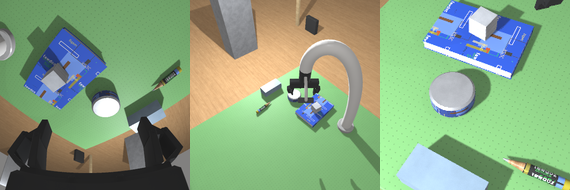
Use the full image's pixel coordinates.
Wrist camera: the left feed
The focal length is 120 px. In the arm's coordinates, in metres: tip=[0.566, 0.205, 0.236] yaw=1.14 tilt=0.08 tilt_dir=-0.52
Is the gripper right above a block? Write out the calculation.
Block: pixel (55, 77)
Spot straight below the gripper: (93, 62)
Error right in the picture ≈ -0.082 m
Error up in the picture ≈ -0.015 m
Picture right, in the arm's axes = (cos(yaw), sin(yaw)) = (cos(1.14), sin(1.14)) = (0.418, 0.909)
Picture up, in the arm's axes = (-sin(yaw), cos(yaw)) = (-0.909, 0.418)
Move = error right · picture right + error up · picture up = -0.082 · (0.418, 0.909) + (-0.015) · (-0.909, 0.418) = (-0.021, -0.081) m
Target = tip + move = (0.566, 0.205) + (-0.021, -0.081) = (0.545, 0.124) m
Distance to move = √((-0.021)² + (-0.081)²) = 0.084 m
Lined up (within 0.02 m)? 0.084 ≥ 0.02, so no
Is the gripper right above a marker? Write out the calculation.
Marker: pixel (168, 77)
Spot straight below the gripper: (93, 62)
Error right in the picture ≈ 0.222 m
Error up in the picture ≈ -0.044 m
Picture right, in the arm's axes = (cos(yaw), sin(yaw)) = (cos(1.14), sin(1.14)) = (0.418, 0.909)
Picture up, in the arm's axes = (-sin(yaw), cos(yaw)) = (-0.909, 0.418)
Move = error right · picture right + error up · picture up = 0.222 · (0.418, 0.909) + (-0.044) · (-0.909, 0.418) = (0.133, 0.183) m
Target = tip + move = (0.566, 0.205) + (0.133, 0.183) = (0.699, 0.388) m
Distance to move = √(0.133² + 0.183²) = 0.226 m
Lined up (within 0.02 m)? 0.226 ≥ 0.02, so no
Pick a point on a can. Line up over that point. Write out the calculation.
Can: pixel (105, 104)
Spot straight below the gripper: (93, 62)
Error right in the picture ≈ 0.032 m
Error up in the picture ≈ -0.118 m
Picture right, in the arm's axes = (cos(yaw), sin(yaw)) = (cos(1.14), sin(1.14)) = (0.418, 0.909)
Picture up, in the arm's axes = (-sin(yaw), cos(yaw)) = (-0.909, 0.418)
Move = error right · picture right + error up · picture up = 0.032 · (0.418, 0.909) + (-0.118) · (-0.909, 0.418) = (0.121, -0.020) m
Target = tip + move = (0.566, 0.205) + (0.121, -0.020) = (0.687, 0.185) m
Distance to move = √(0.121² + (-0.020)²) = 0.123 m
Already lined up (within 0.02 m)? 0.123 ≥ 0.02, so no
